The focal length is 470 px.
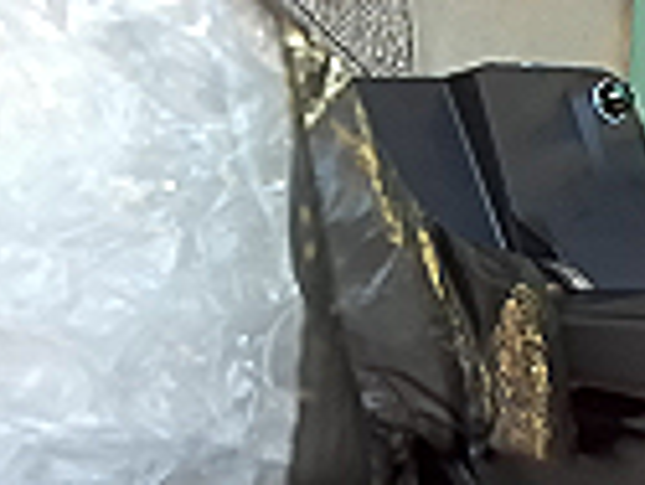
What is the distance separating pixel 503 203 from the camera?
496 mm

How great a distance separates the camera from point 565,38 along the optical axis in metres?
0.906

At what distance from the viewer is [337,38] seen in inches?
31.54

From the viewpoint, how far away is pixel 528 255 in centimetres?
47.9

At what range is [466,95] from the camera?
532 millimetres

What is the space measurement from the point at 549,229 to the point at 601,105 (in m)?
0.182

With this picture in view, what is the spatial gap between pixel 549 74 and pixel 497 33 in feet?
1.306

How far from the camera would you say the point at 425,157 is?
0.517 m

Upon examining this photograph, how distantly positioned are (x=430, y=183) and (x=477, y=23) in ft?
1.756

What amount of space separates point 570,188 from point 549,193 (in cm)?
3.0

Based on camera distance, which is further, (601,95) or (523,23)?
(523,23)

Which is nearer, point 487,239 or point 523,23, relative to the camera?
point 487,239

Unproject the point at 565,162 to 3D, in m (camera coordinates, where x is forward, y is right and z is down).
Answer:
(0.518, 0.279, -0.092)

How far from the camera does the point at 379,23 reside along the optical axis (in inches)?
32.62

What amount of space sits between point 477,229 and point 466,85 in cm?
17.2

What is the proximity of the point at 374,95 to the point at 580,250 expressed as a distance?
29.0 centimetres

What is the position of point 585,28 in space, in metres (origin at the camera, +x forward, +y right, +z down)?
(0.923, 0.542, -0.442)

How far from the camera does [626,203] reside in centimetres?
52.6

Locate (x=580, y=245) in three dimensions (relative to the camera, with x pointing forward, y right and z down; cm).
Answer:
(49.8, 28.7, 0.3)

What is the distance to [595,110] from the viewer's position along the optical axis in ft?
1.780
